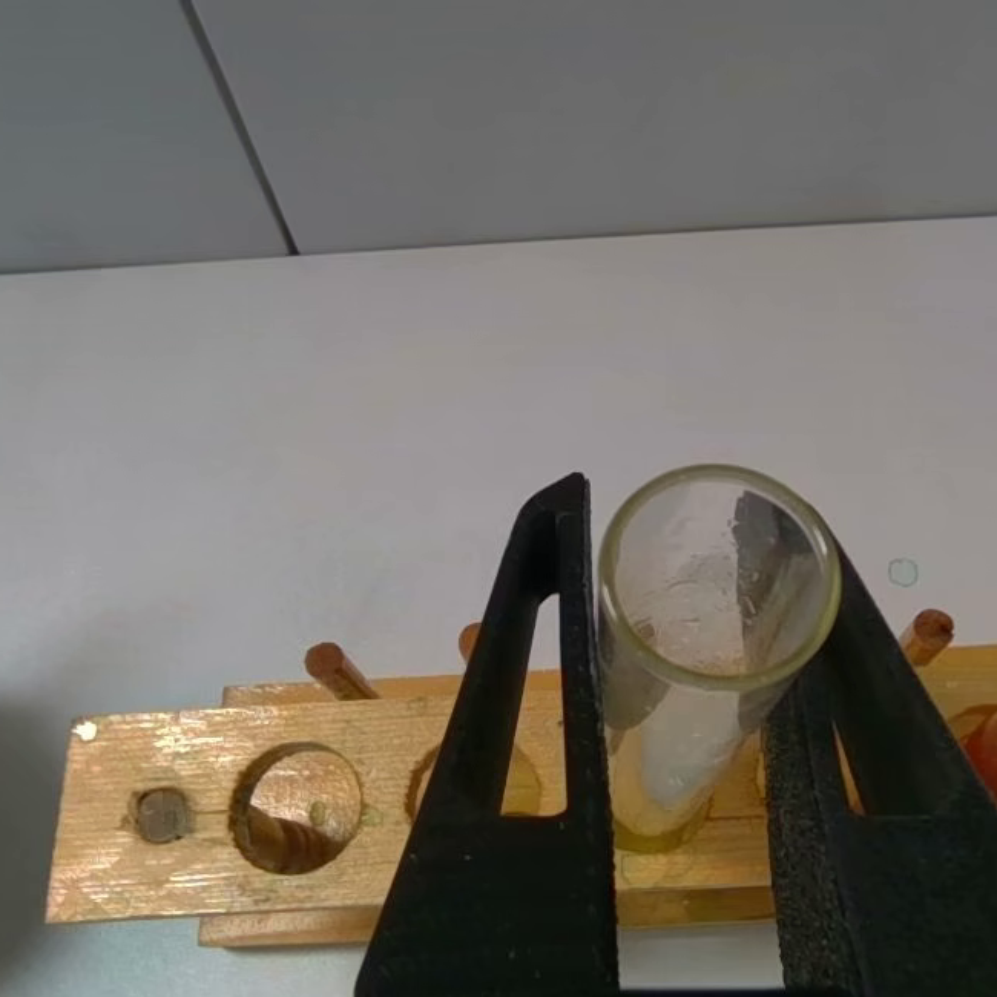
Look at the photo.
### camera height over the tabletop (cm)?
25.7 cm

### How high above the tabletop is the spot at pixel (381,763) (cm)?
8.9 cm

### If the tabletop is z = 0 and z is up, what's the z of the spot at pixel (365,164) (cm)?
3.9 cm

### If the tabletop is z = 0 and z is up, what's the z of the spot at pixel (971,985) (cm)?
18.3 cm

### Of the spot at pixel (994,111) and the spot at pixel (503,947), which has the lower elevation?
The spot at pixel (994,111)

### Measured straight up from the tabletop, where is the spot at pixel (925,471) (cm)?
0.0 cm

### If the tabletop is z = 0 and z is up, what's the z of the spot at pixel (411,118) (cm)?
5.5 cm

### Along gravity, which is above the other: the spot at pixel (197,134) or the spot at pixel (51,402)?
The spot at pixel (197,134)

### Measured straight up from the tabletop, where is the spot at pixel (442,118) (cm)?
5.5 cm

